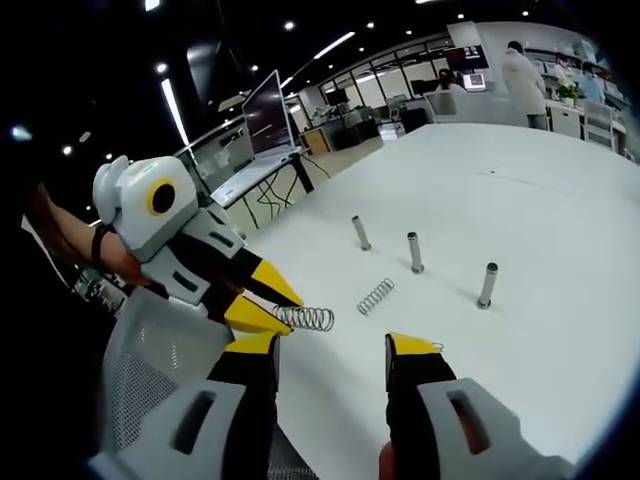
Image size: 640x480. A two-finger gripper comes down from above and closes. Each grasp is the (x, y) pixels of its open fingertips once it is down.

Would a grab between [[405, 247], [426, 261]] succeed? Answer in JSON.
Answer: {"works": true}

